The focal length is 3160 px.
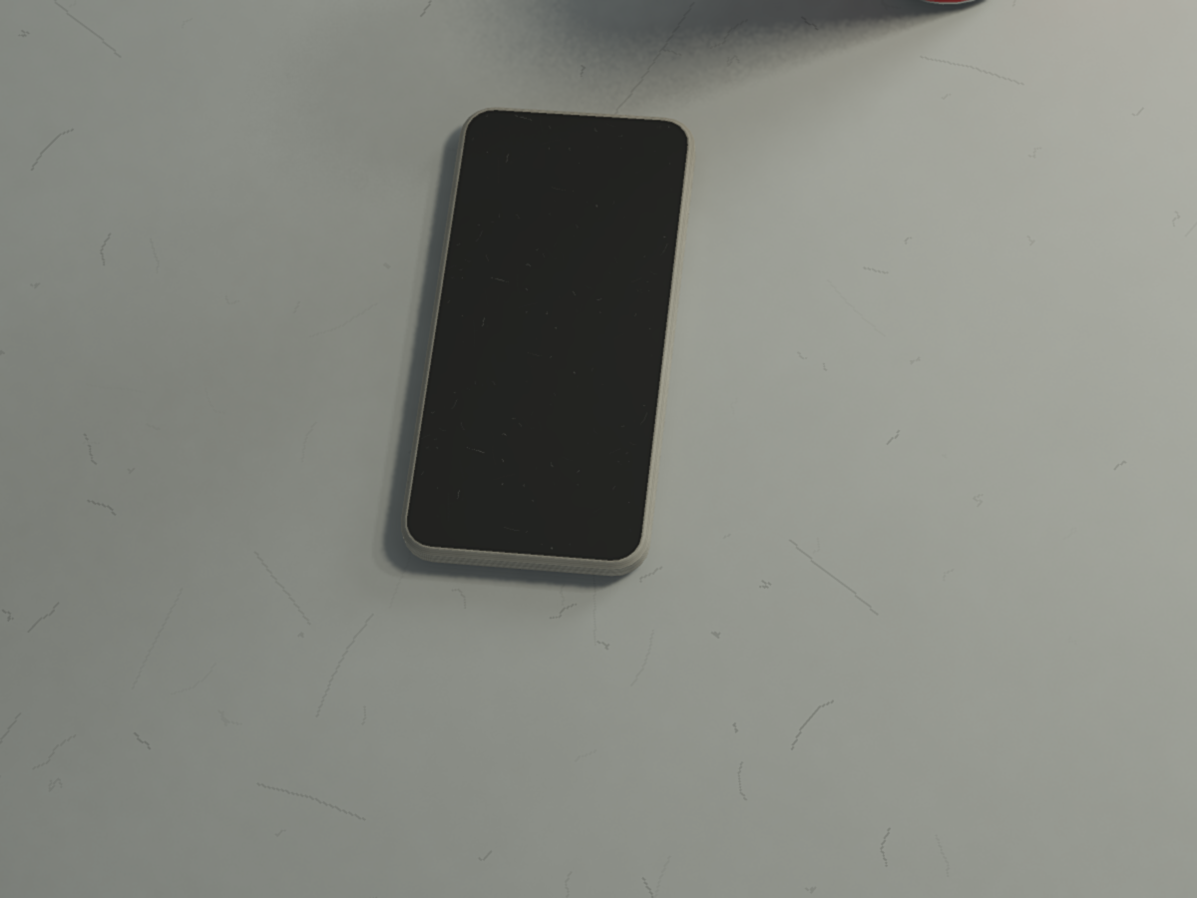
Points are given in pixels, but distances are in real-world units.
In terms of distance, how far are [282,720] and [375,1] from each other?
23.8 cm

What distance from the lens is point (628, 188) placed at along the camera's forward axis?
94.2cm

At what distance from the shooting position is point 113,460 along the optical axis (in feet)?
3.037

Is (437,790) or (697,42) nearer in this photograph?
(437,790)

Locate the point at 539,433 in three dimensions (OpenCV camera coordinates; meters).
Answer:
(-0.017, -0.004, 0.910)

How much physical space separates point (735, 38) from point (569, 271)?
0.321ft

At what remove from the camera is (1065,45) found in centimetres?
96.1

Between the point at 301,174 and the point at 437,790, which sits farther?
the point at 301,174

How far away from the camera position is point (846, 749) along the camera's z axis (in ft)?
2.859

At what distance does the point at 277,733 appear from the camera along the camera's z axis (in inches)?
34.87

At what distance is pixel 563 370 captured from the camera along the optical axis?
91.8 centimetres

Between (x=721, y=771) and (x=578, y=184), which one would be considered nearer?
(x=721, y=771)

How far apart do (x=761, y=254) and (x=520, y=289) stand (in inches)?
2.86

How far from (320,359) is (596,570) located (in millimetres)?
109

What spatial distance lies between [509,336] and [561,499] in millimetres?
55

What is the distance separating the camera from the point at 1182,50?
0.957m

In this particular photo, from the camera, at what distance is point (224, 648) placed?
2.946ft

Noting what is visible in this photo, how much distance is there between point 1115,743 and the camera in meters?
0.866

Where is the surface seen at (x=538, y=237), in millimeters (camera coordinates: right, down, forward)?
(-18, -63, 937)

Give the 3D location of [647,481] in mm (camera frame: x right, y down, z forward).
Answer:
(14, 9, 901)

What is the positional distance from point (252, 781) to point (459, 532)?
3.59 inches
